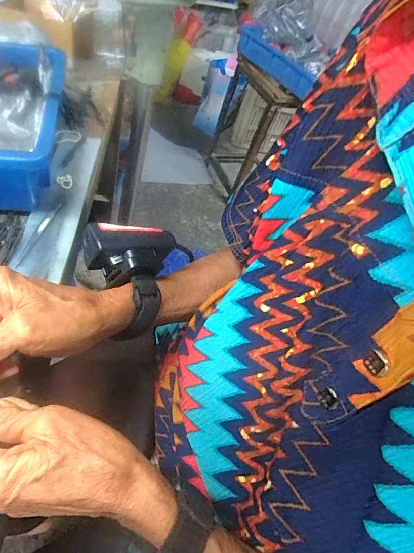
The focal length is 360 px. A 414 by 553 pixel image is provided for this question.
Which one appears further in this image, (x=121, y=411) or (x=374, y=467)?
(x=121, y=411)

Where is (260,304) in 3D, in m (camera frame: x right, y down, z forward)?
(0.028, 0.019, 0.243)

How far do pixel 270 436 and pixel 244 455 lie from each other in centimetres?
2.7

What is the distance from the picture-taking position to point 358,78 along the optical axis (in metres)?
0.22

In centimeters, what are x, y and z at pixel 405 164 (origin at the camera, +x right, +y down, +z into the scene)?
(7.4, -4.3, 17.0)

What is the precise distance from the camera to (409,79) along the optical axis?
19.4cm

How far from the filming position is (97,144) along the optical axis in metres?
0.49

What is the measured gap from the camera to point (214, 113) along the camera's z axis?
1908mm

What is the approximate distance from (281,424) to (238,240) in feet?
0.48

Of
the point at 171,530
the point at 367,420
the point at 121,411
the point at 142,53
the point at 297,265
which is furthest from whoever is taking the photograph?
the point at 142,53

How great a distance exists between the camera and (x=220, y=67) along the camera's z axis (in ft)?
6.54

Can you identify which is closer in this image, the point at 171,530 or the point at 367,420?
the point at 171,530

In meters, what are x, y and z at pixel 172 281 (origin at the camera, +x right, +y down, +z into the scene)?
(-0.034, 0.006, 0.295)

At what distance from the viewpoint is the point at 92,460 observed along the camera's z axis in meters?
0.16

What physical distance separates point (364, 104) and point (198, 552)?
0.814 feet

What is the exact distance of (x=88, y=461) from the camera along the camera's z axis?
0.16 meters

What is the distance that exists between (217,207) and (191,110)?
0.91 m

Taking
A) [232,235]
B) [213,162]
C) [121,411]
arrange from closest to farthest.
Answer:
[232,235], [121,411], [213,162]

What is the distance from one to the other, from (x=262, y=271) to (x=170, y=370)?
14.9 centimetres

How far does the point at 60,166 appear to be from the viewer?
1.398 ft

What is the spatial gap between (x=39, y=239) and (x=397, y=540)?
1.110 feet

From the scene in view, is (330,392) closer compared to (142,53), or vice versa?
(330,392)

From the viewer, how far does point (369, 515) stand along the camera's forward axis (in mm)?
184
